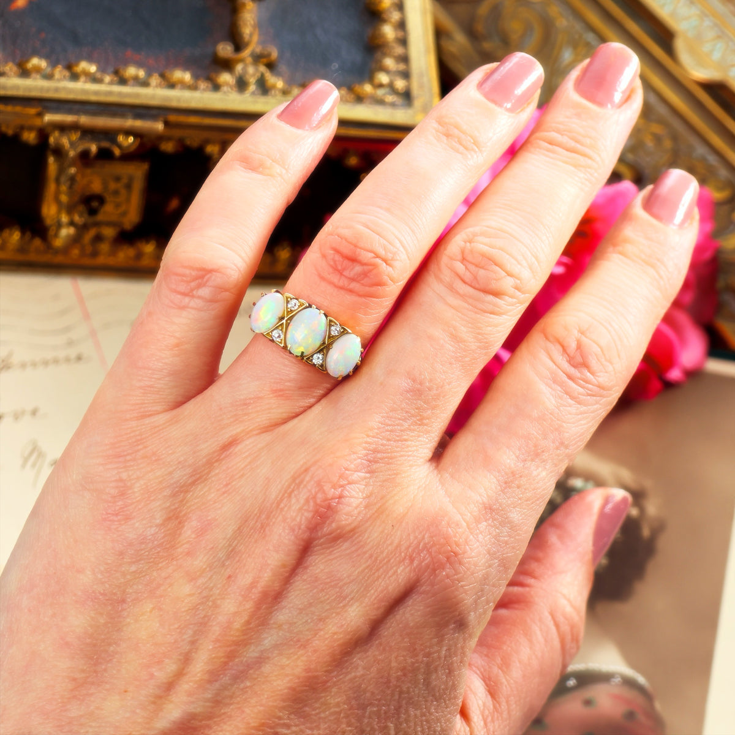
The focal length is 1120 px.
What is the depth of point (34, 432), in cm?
24.2
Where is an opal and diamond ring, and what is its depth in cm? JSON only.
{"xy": [307, 333], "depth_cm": 18.9}
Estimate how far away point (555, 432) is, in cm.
19.3
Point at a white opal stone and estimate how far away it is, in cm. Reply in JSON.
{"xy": [305, 331], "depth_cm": 18.9}
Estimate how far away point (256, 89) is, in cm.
25.0
